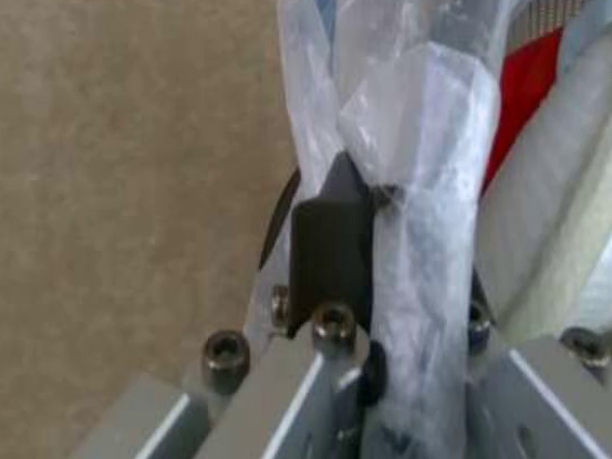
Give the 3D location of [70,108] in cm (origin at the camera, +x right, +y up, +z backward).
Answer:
(-17.1, 6.6, -39.0)

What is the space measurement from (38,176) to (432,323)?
1.156 ft

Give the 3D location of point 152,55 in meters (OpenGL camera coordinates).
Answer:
(-0.118, 0.100, -0.412)

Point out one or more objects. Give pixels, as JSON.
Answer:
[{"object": "white slipper", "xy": [576, 176]}, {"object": "crinkled clear plastic liner", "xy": [426, 124]}]

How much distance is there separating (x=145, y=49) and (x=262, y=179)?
117 millimetres

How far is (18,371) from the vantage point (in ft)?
1.223

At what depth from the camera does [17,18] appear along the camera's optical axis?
38.9 cm

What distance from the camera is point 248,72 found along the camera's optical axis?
433mm

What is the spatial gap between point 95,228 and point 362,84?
307mm

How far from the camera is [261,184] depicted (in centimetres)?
42.2

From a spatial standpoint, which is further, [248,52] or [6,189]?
[248,52]

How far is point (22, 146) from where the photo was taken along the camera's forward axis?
1.243ft

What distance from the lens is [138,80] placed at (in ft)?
1.333

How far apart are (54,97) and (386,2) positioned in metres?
0.332

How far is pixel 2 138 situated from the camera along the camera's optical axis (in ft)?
1.234

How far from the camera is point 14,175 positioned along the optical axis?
376mm
